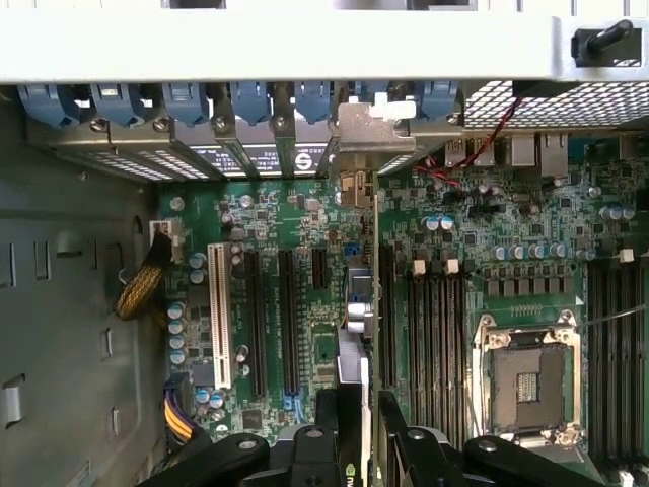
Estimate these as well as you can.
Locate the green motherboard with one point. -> x=305, y=228
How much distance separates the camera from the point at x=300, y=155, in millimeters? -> 181
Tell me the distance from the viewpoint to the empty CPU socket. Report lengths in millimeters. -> 264
